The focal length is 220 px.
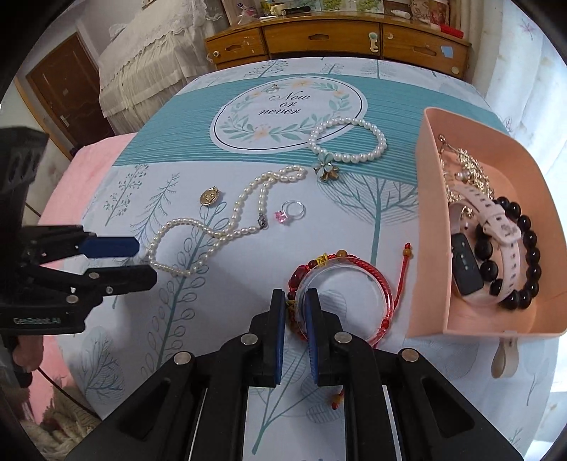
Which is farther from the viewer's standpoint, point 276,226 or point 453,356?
point 276,226

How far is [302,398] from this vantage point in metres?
0.104

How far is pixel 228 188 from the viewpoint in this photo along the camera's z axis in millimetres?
185

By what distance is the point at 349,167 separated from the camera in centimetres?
17.1

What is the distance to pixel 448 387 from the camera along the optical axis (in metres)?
0.043

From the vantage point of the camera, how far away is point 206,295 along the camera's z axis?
0.144 m

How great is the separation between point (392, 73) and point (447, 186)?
0.280m

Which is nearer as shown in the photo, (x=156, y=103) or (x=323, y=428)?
(x=323, y=428)

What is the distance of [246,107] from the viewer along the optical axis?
25.4cm

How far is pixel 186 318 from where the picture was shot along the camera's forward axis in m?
0.139

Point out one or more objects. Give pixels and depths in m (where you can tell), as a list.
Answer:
- red cord bracelet [354,273]
- pink tray [532,170]
- tablecloth [248,106]: 0.253 m

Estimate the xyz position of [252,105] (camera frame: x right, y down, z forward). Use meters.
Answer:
(-0.056, -0.191, 0.252)

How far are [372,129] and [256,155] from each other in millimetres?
120

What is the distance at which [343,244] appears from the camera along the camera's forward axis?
0.142m

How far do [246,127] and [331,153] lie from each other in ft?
0.393

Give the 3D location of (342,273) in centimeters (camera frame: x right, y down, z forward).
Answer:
(3.1, 1.9, 13.4)

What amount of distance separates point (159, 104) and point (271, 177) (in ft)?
4.950

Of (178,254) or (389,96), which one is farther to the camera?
(389,96)
